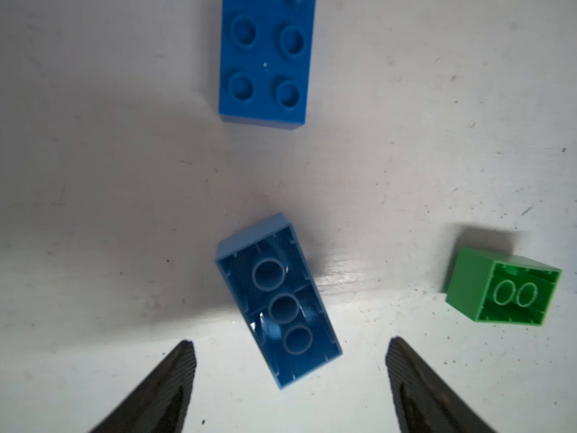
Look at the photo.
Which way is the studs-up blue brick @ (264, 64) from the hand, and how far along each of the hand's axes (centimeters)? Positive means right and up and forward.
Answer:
(-0.8, +9.3, +3.7)
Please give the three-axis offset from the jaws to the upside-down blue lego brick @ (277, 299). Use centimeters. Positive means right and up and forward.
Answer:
(-0.5, +0.7, +1.7)
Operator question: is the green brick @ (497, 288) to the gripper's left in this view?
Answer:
No
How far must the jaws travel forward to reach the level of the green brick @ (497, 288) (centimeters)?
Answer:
3.2
